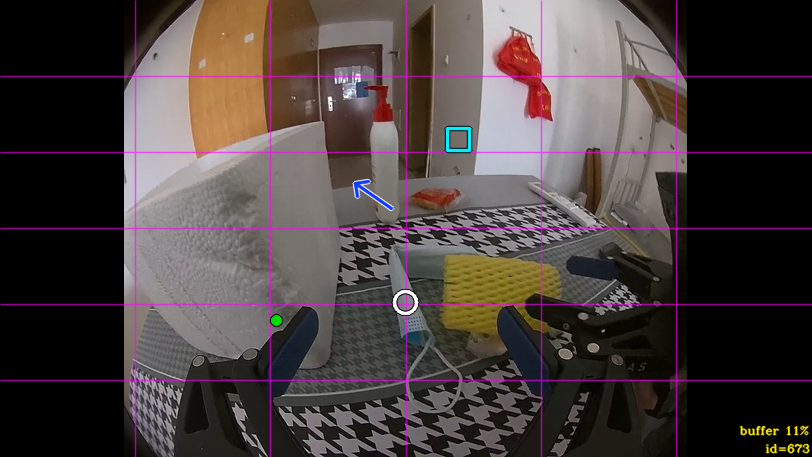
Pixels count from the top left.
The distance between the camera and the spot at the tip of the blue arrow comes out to 2430 mm.
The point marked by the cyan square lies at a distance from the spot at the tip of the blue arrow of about 1413 mm.
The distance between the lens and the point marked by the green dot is 100 mm.
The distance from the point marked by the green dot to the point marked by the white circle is 93 mm.
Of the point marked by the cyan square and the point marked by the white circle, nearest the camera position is the point marked by the white circle.
